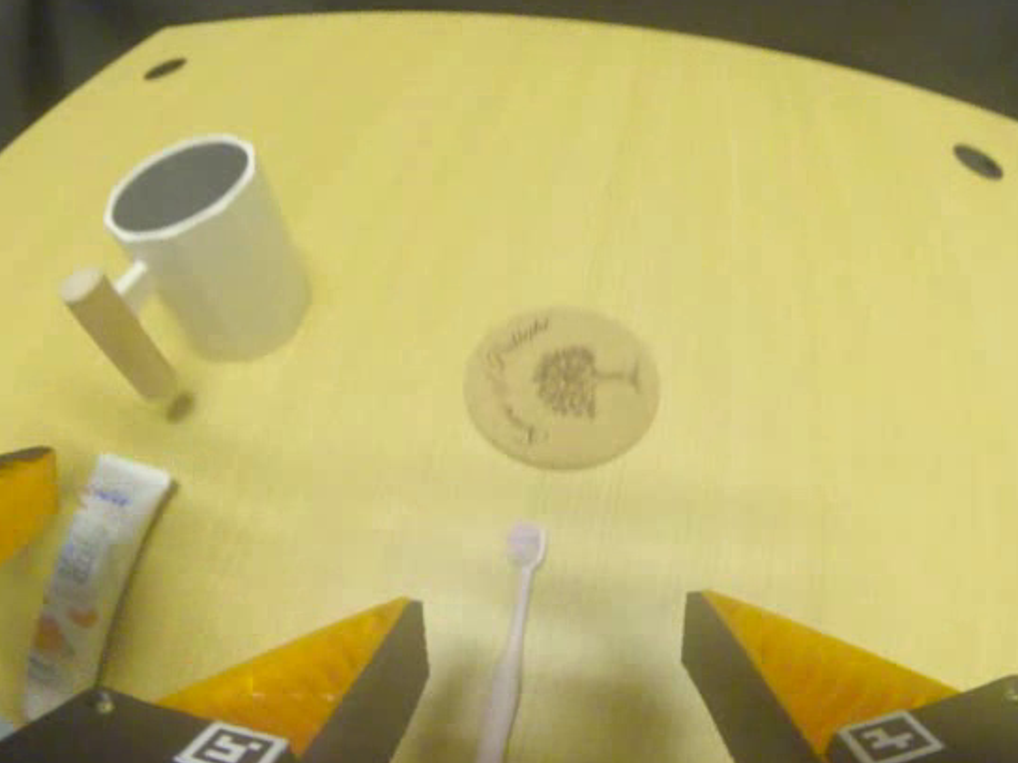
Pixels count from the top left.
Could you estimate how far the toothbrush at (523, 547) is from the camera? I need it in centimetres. 25.1 cm.
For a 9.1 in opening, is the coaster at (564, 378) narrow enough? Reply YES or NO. YES.
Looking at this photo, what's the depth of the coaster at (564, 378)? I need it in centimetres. 30.8 cm.
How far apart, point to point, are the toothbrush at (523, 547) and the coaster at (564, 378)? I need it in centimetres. 10.0 cm.
